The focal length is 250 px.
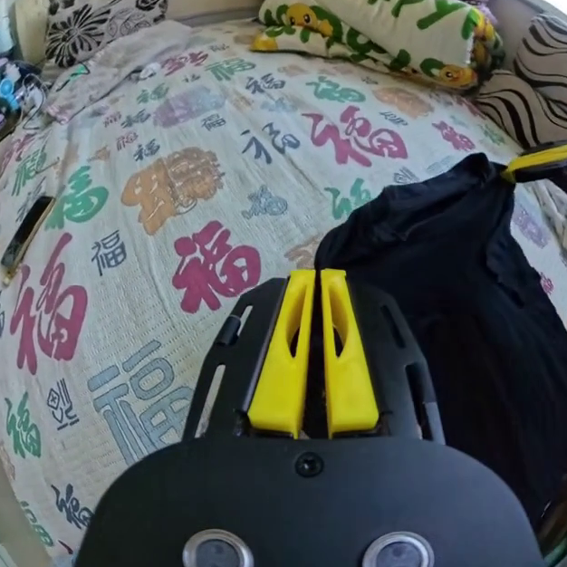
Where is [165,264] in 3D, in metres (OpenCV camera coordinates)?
(-0.177, -0.027, 0.360)

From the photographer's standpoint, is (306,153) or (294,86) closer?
(306,153)

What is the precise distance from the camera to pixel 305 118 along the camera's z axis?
49.9 cm

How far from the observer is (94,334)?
31.4cm

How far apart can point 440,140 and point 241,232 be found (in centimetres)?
55.7

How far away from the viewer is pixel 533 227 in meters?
0.41

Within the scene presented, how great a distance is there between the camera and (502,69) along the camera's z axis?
501 mm

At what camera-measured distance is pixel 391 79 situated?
0.65 metres

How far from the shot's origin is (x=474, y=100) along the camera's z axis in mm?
641

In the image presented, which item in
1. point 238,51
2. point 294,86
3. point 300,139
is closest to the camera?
point 300,139

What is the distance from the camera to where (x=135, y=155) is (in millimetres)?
465

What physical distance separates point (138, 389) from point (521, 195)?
0.90 meters

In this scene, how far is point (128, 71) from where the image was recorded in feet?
2.02

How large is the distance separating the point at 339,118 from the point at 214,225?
1.301ft

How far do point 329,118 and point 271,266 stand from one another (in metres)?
0.40

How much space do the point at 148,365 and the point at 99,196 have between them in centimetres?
35.5

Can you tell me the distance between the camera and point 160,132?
0.49 meters

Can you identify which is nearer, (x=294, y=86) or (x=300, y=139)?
(x=300, y=139)

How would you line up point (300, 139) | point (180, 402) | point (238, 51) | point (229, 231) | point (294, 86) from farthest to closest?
point (238, 51) > point (294, 86) > point (300, 139) > point (229, 231) > point (180, 402)

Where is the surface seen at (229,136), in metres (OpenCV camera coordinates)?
(-0.121, -0.304, 0.475)

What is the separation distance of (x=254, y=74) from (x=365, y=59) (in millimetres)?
432

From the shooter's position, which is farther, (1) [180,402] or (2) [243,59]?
(2) [243,59]

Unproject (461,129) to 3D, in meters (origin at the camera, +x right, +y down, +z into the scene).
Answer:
(0.526, -0.464, 0.550)
